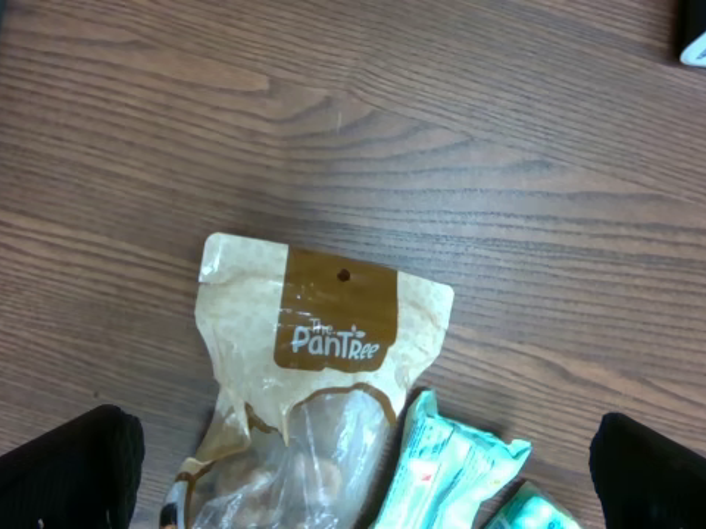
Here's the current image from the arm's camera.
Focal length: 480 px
Input: Looking at this frame, how far are the fingertips from the snack pouch at (322, 324)? Answer in metres. Number only.
Output: 0.158
